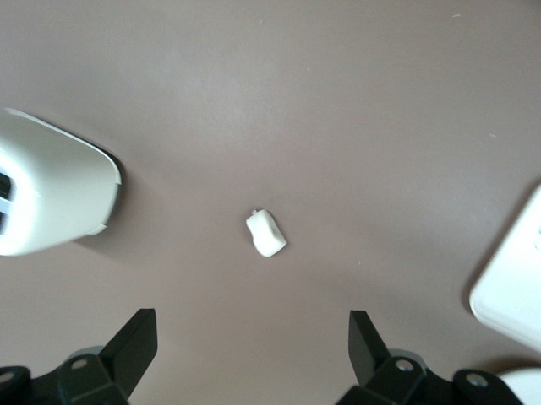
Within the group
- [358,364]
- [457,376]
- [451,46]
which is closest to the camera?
[457,376]

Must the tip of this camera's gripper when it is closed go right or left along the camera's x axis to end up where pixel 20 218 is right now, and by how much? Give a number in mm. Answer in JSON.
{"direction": "left", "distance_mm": 267}

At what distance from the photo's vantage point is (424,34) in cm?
42.3

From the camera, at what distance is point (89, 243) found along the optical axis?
526mm

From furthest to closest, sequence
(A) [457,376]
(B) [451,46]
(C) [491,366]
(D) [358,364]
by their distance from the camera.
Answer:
(C) [491,366] → (B) [451,46] → (D) [358,364] → (A) [457,376]

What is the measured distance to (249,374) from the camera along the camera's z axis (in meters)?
0.525

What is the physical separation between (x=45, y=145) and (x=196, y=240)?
0.764 ft

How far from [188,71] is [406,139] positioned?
320 millimetres

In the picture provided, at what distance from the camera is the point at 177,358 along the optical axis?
0.537 metres

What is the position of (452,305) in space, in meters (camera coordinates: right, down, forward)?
(0.259, 0.143, 0.469)

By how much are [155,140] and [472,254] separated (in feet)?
1.587

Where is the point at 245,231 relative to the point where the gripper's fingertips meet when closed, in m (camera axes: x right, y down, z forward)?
(-0.031, -0.024, 0.327)

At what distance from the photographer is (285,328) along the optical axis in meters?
0.506

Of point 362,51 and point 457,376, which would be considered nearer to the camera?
point 457,376

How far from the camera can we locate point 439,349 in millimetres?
480

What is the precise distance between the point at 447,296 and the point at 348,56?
1.196 ft

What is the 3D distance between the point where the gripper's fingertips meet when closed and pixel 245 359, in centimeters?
40.4

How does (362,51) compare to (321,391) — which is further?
(321,391)

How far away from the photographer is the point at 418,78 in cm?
43.1

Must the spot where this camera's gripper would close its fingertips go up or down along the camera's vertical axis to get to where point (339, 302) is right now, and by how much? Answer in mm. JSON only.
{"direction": "down", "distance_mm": 82}

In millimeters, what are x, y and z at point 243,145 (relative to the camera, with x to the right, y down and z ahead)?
(-42, -88, 473)

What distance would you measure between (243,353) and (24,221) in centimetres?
35.6

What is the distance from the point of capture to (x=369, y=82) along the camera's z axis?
0.439 metres

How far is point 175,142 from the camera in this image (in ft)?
1.588

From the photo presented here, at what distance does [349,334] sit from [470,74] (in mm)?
423

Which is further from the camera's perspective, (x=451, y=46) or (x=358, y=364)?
(x=451, y=46)

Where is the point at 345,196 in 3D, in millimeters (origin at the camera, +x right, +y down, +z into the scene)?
(102, -14, 466)
